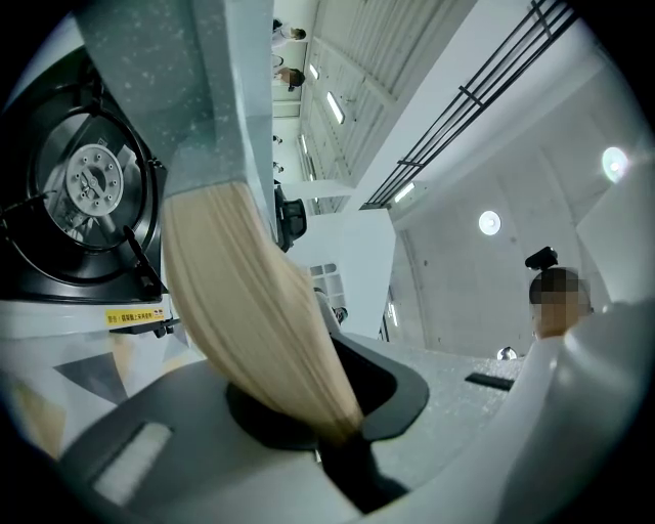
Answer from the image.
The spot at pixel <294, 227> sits 104.7 cm from the camera.
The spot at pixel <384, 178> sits 244.6 cm from the camera.
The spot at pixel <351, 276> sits 348.7 cm from the camera.
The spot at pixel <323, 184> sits 257.7 cm from the camera.
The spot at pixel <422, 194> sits 384.1 cm from the camera.
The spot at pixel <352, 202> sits 315.8 cm from the camera.
